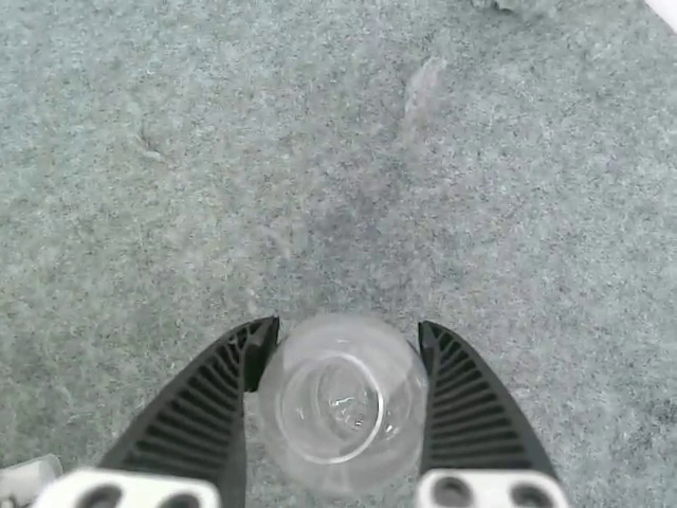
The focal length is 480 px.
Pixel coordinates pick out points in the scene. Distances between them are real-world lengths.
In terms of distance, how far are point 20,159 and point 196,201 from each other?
0.107 metres

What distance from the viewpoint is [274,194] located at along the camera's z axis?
28.1 centimetres

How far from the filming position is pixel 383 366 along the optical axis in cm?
12.6

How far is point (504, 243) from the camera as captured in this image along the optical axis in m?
0.280

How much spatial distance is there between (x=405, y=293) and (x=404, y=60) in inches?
6.36

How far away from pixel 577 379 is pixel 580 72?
0.206 metres

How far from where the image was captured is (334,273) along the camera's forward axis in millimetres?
267

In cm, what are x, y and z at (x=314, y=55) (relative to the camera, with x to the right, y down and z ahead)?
(-2.3, -13.3, 31.8)

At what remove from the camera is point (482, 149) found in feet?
0.988

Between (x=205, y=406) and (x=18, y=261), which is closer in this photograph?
(x=205, y=406)

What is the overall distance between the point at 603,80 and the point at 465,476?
329 millimetres

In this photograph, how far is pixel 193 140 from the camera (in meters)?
0.290

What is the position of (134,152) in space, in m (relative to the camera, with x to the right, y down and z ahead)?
(-0.127, -0.061, 0.285)

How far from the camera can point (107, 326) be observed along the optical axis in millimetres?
249

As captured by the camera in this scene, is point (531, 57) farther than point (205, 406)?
Yes

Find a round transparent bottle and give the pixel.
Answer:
[339,406]

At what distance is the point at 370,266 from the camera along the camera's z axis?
0.270 meters

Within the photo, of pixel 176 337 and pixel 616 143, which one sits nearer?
pixel 176 337
